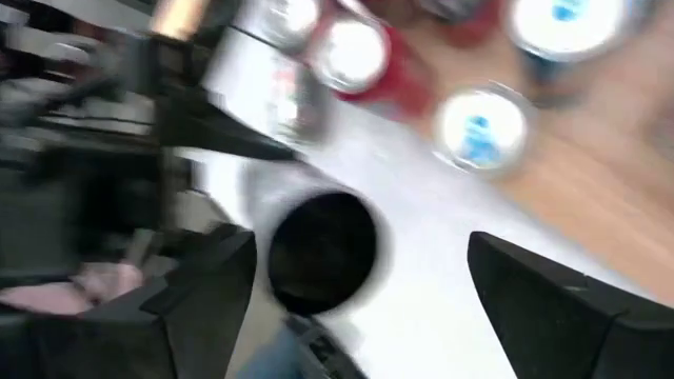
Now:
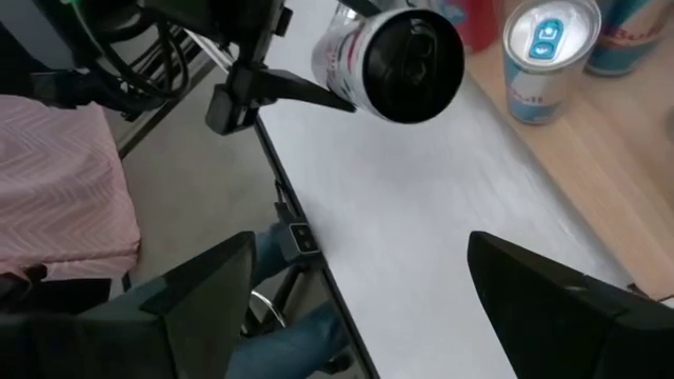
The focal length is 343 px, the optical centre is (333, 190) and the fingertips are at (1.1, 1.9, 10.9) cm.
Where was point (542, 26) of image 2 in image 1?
[470, 125]
